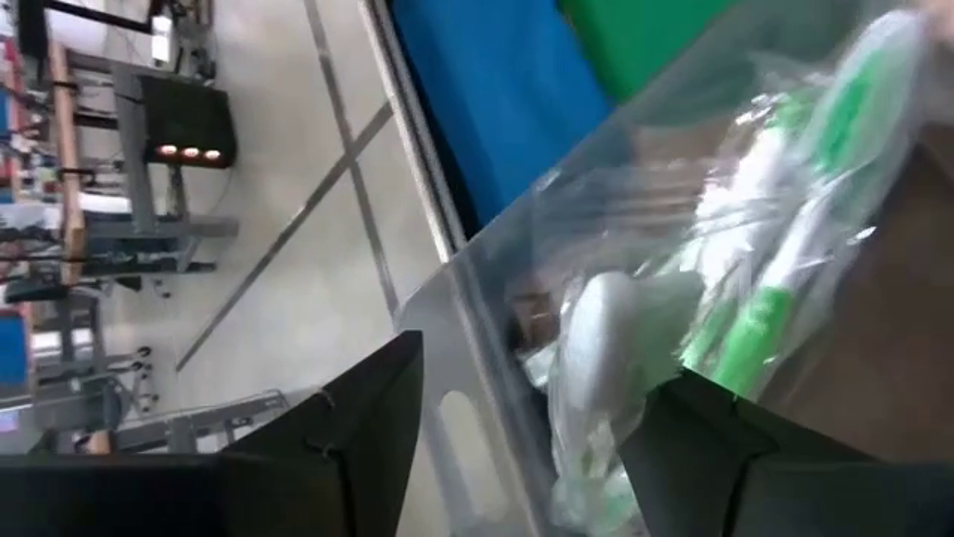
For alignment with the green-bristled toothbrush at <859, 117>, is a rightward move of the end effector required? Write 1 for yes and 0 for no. 1
